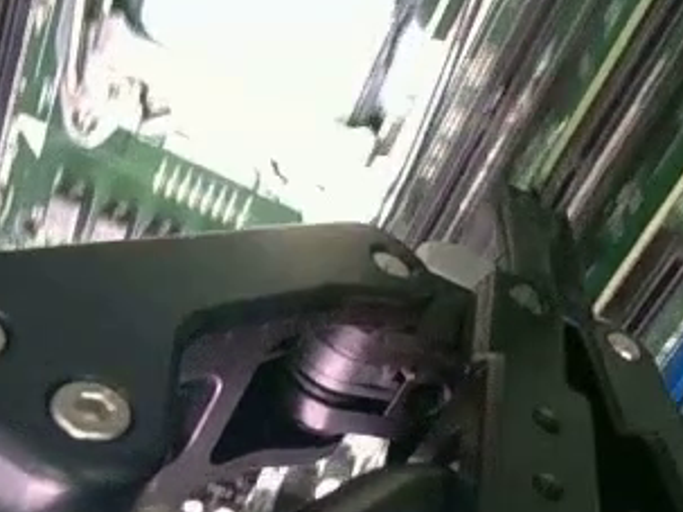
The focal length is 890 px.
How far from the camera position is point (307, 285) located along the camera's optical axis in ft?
0.345

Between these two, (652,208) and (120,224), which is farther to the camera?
(120,224)

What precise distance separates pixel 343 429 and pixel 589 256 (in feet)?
0.316

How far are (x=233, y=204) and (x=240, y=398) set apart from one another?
0.101m

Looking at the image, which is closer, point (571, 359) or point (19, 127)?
point (571, 359)

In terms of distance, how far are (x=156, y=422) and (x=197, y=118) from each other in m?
0.120

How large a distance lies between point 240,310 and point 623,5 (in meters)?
0.106

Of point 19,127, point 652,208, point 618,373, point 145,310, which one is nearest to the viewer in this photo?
point 145,310

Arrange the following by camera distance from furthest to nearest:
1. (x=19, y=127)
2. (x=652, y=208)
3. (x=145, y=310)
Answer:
(x=19, y=127), (x=652, y=208), (x=145, y=310)

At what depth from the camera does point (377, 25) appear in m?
0.170

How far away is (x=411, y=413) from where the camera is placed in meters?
0.115

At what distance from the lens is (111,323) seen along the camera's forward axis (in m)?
0.084

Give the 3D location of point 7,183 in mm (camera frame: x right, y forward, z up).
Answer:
(-73, 209, 16)

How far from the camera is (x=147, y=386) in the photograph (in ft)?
0.258

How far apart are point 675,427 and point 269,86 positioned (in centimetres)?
10.7

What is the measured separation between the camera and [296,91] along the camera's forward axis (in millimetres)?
179

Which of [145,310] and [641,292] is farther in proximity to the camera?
[641,292]

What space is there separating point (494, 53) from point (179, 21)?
61mm

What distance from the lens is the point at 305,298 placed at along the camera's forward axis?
0.103 metres

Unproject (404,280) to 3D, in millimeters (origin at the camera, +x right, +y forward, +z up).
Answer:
(9, 121, -3)

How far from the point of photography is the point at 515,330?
0.368ft

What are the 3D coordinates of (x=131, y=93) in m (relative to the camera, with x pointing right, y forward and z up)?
(-0.042, 0.189, 0.033)

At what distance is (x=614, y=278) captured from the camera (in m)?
0.182
